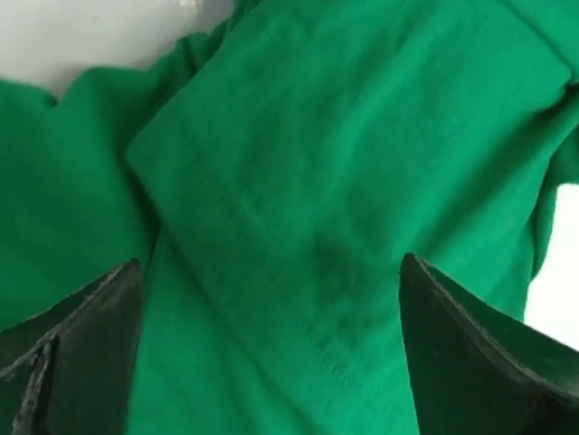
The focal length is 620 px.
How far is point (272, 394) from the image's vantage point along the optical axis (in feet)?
0.56

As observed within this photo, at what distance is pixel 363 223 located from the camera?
0.529 feet

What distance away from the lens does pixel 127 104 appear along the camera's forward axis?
163 mm

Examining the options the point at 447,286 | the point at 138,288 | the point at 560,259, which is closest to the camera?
the point at 447,286

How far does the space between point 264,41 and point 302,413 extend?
101 millimetres

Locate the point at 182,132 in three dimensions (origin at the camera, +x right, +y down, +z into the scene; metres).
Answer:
(-0.026, -0.021, 0.150)

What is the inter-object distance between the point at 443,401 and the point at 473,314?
0.02 m

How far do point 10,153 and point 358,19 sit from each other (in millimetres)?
94

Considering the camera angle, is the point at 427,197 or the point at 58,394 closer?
the point at 58,394

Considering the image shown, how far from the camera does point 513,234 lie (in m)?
0.20

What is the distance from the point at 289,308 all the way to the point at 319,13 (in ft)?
0.24

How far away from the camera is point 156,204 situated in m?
0.15

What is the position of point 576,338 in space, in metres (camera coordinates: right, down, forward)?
(0.127, 0.053, 0.275)

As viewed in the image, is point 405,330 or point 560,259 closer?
point 405,330

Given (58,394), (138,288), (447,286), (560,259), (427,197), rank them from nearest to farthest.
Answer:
(58,394)
(447,286)
(138,288)
(427,197)
(560,259)

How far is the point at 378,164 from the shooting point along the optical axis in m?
0.16

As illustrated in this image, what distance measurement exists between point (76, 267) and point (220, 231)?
0.152ft

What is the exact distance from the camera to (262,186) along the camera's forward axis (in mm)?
151

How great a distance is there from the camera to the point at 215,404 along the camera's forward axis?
18.0 cm

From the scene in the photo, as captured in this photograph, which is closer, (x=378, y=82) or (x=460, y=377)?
(x=460, y=377)

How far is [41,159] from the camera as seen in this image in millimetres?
155

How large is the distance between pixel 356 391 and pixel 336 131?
0.238 feet

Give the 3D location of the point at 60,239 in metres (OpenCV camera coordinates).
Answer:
(-0.061, 0.006, 0.163)
